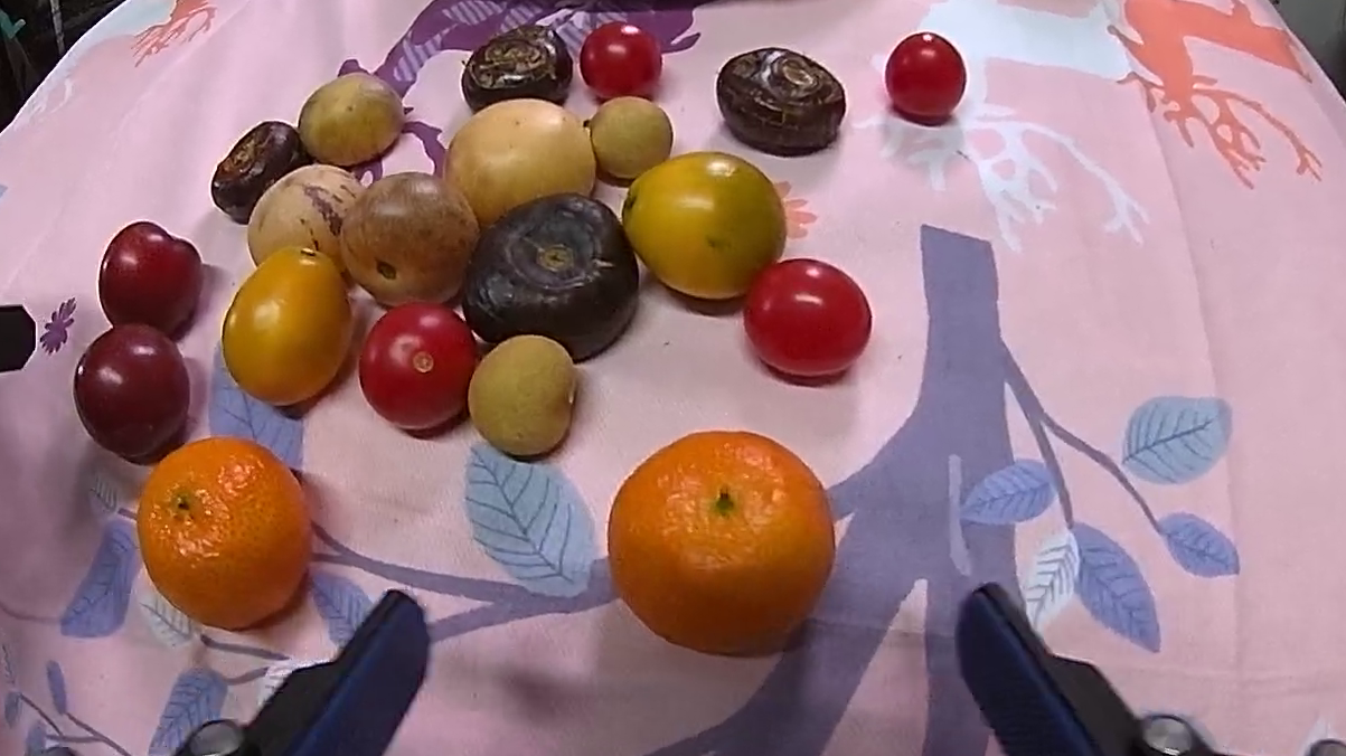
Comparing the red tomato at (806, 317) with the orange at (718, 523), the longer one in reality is the orange.
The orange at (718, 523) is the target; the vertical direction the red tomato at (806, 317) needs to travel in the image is down.
